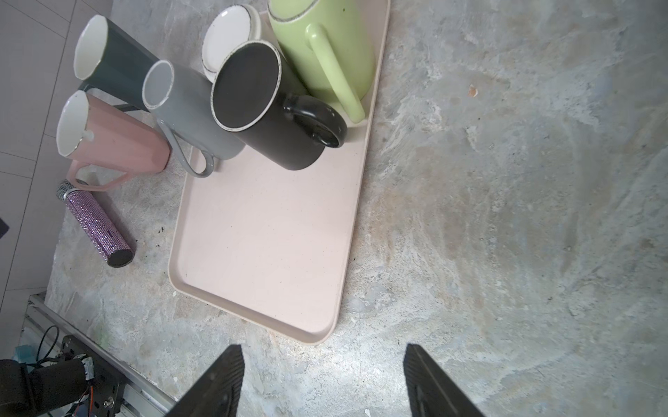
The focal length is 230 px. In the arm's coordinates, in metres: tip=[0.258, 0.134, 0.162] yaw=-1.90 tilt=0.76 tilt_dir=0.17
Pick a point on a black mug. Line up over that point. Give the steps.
Black mug: at (263, 107)
Spot straight below the gripper: (383, 306)
Gap right in the picture ≈ -0.071 m
Gap up in the picture ≈ 0.158 m
Picture right, in the arm's axes = (cos(yaw), sin(yaw)) = (cos(-1.90), sin(-1.90)) = (-0.323, -0.946)
Picture up, in the arm's axes = (-sin(yaw), cos(yaw)) = (0.946, -0.323)
Move = gap right × picture right + gap up × picture up = -0.071 × (-0.323, -0.946) + 0.158 × (0.946, -0.323) = (0.172, 0.016) m
Goal = tip + move = (0.258, 0.134) + (0.172, 0.016) = (0.430, 0.150) m
Length of the move = √(0.172² + 0.016²) = 0.173 m
Lined up already (within 0.02 m)? 0.173 ≥ 0.02, so no
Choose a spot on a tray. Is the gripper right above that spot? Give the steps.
Tray: at (263, 233)
Spot straight below the gripper: (383, 306)
Gap right in the picture ≈ -0.144 m
Gap up in the picture ≈ 0.078 m
Picture right, in the arm's axes = (cos(yaw), sin(yaw)) = (cos(-1.90), sin(-1.90)) = (-0.323, -0.946)
Picture up, in the arm's axes = (-sin(yaw), cos(yaw)) = (0.946, -0.323)
Move = gap right × picture right + gap up × picture up = -0.144 × (-0.323, -0.946) + 0.078 × (0.946, -0.323) = (0.120, 0.111) m
Goal = tip + move = (0.258, 0.134) + (0.120, 0.111) = (0.378, 0.245) m
Length of the move = √(0.120² + 0.111²) = 0.163 m
Lined up (within 0.02 m)? 0.163 ≥ 0.02, so no
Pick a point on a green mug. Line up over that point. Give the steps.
Green mug: at (318, 28)
Spot straight below the gripper: (383, 306)
Gap right in the picture ≈ -0.020 m
Gap up in the picture ≈ 0.207 m
Picture right, in the arm's axes = (cos(yaw), sin(yaw)) = (cos(-1.90), sin(-1.90)) = (-0.323, -0.946)
Picture up, in the arm's axes = (-sin(yaw), cos(yaw)) = (0.946, -0.323)
Move = gap right × picture right + gap up × picture up = -0.020 × (-0.323, -0.946) + 0.207 × (0.946, -0.323) = (0.202, -0.048) m
Goal = tip + move = (0.258, 0.134) + (0.202, -0.048) = (0.460, 0.086) m
Length of the move = √(0.202² + (-0.048)²) = 0.208 m
Lined up already (within 0.02 m)? 0.208 ≥ 0.02, so no
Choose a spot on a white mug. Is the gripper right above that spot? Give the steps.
White mug: at (237, 26)
Spot straight below the gripper: (383, 306)
Gap right in the picture ≈ -0.114 m
Gap up in the picture ≈ 0.263 m
Picture right, in the arm's axes = (cos(yaw), sin(yaw)) = (cos(-1.90), sin(-1.90)) = (-0.323, -0.946)
Picture up, in the arm's axes = (-sin(yaw), cos(yaw)) = (0.946, -0.323)
Move = gap right × picture right + gap up × picture up = -0.114 × (-0.323, -0.946) + 0.263 × (0.946, -0.323) = (0.286, 0.023) m
Goal = tip + move = (0.258, 0.134) + (0.286, 0.023) = (0.544, 0.157) m
Length of the move = √(0.286² + 0.023²) = 0.287 m
Lined up (within 0.02 m)? 0.287 ≥ 0.02, so no
